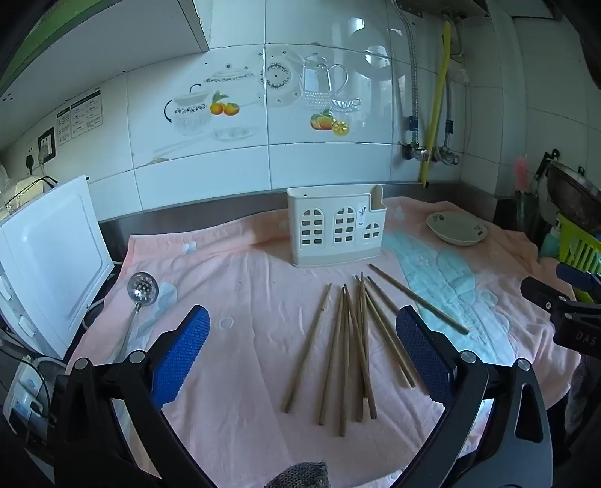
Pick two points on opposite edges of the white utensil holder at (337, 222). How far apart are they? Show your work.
True size ≈ 15.5 cm
Edges: (335, 185), (341, 262)
Size in the image = √((341 − 335)² + (262 − 185)²) = 77 px
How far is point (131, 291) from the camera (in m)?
0.333
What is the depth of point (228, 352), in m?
0.275
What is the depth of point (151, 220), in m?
0.466
